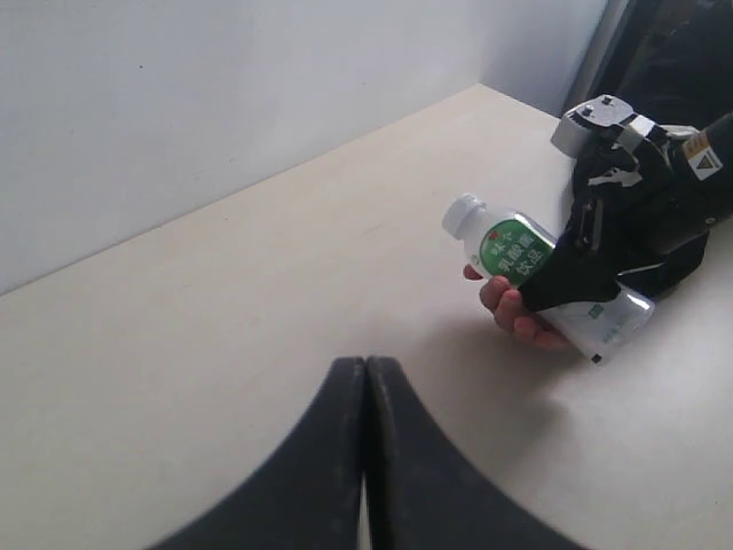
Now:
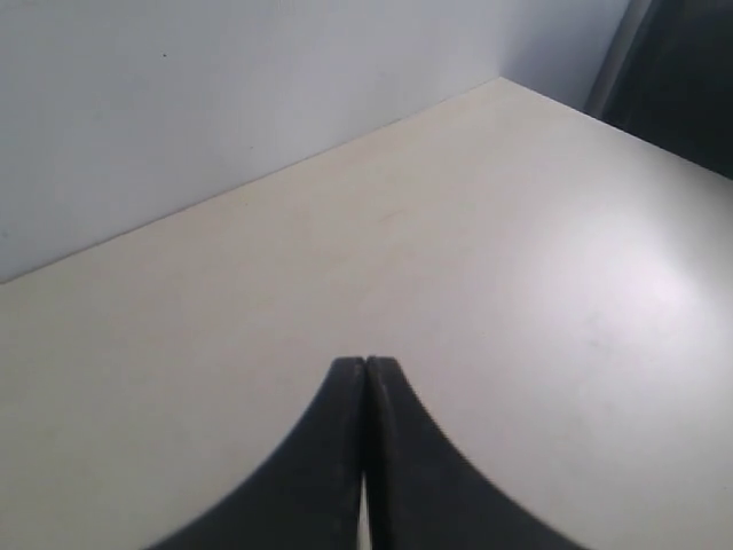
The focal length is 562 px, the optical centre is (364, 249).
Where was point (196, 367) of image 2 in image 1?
[178, 389]
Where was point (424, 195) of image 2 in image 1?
[407, 204]
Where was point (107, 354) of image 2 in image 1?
[83, 378]
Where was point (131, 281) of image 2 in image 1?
[107, 299]
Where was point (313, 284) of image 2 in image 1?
[297, 299]
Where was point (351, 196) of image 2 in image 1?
[333, 206]
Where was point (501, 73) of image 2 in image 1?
[479, 80]
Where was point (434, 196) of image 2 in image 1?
[418, 205]
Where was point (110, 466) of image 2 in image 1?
[90, 499]
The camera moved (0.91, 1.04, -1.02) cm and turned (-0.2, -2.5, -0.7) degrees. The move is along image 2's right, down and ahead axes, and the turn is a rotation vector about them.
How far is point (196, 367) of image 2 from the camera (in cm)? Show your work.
Same point in image 1: (178, 389)
Lens distortion: small
With the camera's turn undone = (178, 389) rotated by (0.2, 2.5, 0.7) degrees = (203, 383)
Parallax in y = 383 - 367 = 16 px
Pixels from centre = 383 - 249 = 134 px
Depth = (focal length × move down - pixels from centre × move ahead) / parallax = (562 × 1.04 - 134 × (-1.02)) / 16 = (584.48 - (-136.68)) / 16 = 721.16 / 16 = 45.1 cm
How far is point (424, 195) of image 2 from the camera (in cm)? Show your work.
Same point in image 1: (407, 204)
Lens distortion: small
With the camera's turn undone = (407, 204) rotated by (0.2, 2.5, 0.7) degrees = (432, 203)
Parallax in x = 432 - 424 = 8 px, too small to triangulate
Estimated depth ≈ 66.8 cm
